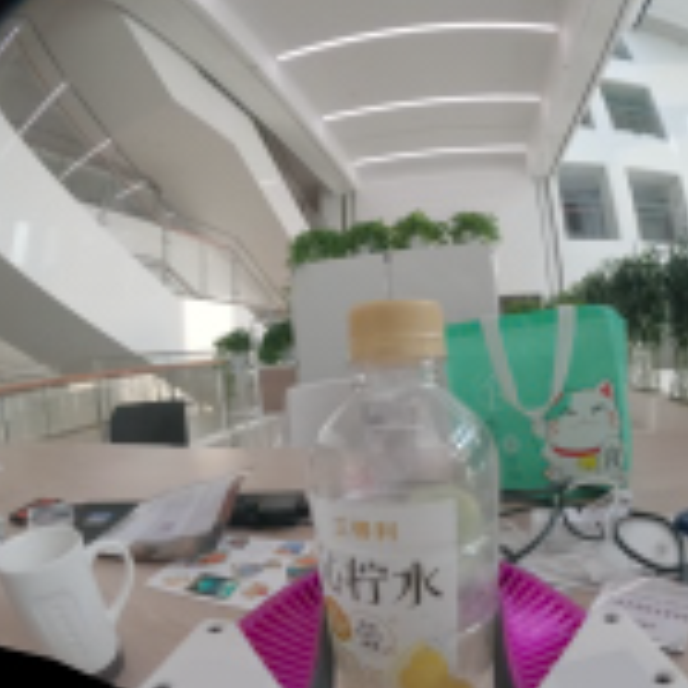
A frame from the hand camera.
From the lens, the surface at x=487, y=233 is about 2926 mm away.
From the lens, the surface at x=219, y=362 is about 3553 mm away.
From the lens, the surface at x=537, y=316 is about 473 mm away.
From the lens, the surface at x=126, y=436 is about 1550 mm away.
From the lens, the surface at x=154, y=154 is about 5381 mm away.
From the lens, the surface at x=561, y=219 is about 6941 mm away.
